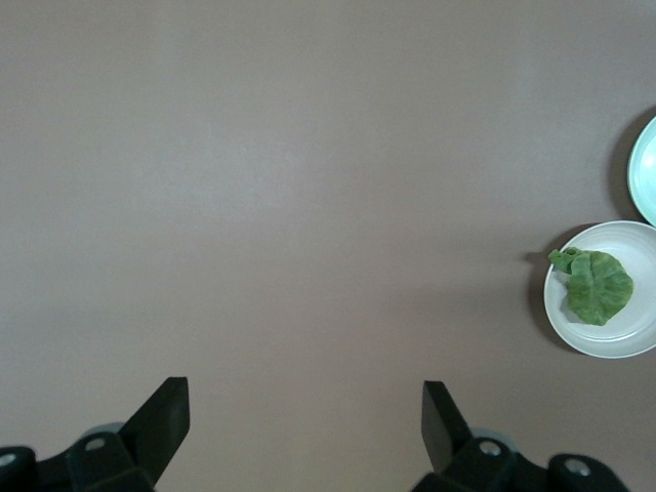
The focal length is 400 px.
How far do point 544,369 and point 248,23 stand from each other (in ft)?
2.231

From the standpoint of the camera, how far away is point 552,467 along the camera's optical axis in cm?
9.7

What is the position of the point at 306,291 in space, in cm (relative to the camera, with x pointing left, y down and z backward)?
(3.7, 6.3, -61.3)

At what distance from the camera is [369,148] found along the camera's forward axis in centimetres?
58.2

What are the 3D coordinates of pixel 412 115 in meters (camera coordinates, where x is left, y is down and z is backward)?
(-0.117, -0.195, -0.572)

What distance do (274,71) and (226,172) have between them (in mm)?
165

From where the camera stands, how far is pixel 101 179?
616mm

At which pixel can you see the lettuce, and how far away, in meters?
[596,287], 0.555 meters

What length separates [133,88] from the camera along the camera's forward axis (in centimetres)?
59.6

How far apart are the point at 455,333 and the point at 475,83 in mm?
367

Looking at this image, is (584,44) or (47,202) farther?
(47,202)

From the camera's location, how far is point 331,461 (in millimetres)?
642

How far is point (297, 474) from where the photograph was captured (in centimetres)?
64.9

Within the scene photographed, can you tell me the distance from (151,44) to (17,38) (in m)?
0.207

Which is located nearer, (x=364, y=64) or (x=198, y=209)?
(x=364, y=64)

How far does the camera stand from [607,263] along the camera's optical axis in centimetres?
55.0

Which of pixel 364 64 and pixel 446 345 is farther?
pixel 446 345

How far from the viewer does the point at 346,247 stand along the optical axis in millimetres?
601
